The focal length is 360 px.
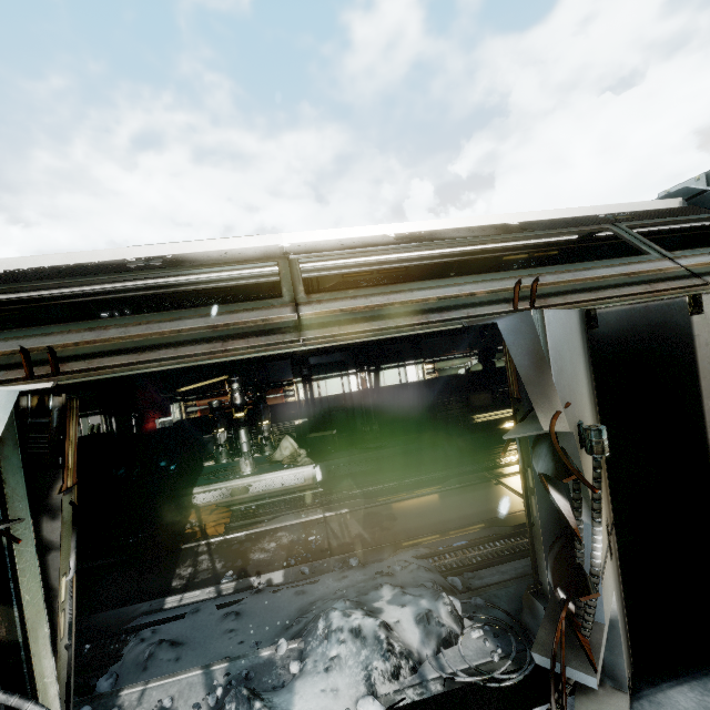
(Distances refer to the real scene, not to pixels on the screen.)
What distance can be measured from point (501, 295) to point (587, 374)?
2.98ft

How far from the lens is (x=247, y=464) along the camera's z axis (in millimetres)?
8789

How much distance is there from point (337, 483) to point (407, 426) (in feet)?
11.2

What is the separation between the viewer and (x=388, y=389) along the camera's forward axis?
10984 millimetres

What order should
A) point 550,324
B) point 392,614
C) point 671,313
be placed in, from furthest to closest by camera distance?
point 392,614 > point 671,313 > point 550,324

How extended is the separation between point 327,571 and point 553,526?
3386 millimetres

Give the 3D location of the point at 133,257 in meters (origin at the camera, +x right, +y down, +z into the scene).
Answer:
(-2.97, -1.30, 4.77)

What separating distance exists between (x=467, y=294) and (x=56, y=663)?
3855 millimetres

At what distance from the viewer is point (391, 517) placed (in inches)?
253

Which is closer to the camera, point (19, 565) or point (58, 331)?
point (19, 565)

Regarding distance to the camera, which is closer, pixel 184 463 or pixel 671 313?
pixel 671 313

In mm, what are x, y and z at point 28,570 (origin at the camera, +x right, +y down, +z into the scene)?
(-1959, 1294, 2129)

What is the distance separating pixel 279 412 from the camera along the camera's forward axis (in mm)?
10492

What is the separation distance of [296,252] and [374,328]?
8.66 feet

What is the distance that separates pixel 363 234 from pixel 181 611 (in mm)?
5834

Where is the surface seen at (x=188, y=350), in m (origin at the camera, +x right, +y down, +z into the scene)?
(-1.16, -0.03, 2.47)

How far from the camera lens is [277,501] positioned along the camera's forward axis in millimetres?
7891

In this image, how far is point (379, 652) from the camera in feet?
9.46

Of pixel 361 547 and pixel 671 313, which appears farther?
pixel 361 547

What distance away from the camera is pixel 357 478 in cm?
852

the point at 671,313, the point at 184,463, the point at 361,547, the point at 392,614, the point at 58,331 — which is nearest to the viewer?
the point at 58,331

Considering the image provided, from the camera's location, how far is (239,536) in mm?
6555

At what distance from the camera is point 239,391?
28.9 feet
